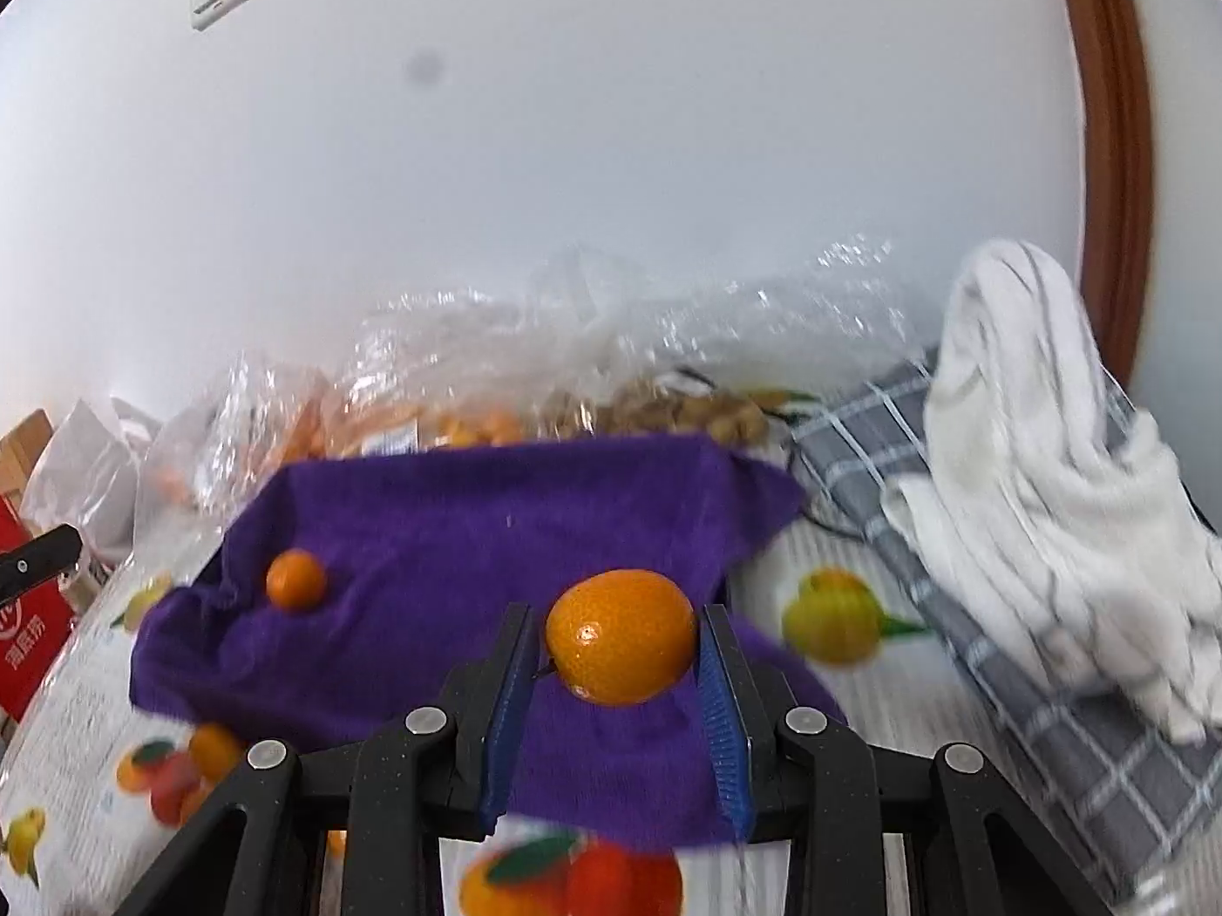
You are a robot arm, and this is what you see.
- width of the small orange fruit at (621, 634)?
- 3.1 centimeters.
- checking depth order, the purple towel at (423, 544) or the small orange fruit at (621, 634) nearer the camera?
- The small orange fruit.
